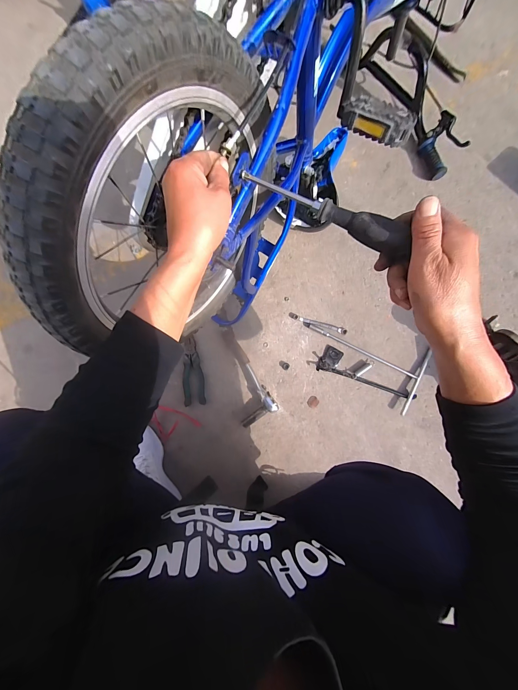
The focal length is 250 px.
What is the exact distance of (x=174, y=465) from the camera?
640mm

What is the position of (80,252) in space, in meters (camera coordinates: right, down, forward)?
(-0.160, -0.083, 0.226)

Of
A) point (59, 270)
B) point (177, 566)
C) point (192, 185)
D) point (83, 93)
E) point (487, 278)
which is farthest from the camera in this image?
point (487, 278)

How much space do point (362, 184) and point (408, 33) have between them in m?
0.267

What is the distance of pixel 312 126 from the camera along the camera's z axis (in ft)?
1.440

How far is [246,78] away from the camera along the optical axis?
0.260 metres

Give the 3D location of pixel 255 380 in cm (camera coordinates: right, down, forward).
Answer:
(-0.8, 9.0, 63.8)

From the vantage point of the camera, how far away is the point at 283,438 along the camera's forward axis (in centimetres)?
64.3

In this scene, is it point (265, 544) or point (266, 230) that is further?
point (266, 230)

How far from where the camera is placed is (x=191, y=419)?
0.655 metres

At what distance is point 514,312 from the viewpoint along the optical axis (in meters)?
0.602

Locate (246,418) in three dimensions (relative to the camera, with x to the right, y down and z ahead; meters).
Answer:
(-0.033, 0.187, 0.642)

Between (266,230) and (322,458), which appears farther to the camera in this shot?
(266,230)

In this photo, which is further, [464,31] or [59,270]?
[464,31]

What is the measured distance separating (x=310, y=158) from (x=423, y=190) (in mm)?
356

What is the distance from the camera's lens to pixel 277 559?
0.767 feet

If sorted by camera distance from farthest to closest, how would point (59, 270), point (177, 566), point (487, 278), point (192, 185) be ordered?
point (487, 278) → point (192, 185) → point (59, 270) → point (177, 566)

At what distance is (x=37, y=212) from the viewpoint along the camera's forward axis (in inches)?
6.99

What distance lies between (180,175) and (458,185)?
2.482ft

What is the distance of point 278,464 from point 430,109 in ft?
3.244

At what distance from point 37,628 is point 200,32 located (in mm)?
465

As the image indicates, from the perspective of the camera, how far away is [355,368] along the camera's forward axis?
63.8 cm

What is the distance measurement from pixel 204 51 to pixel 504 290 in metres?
0.761
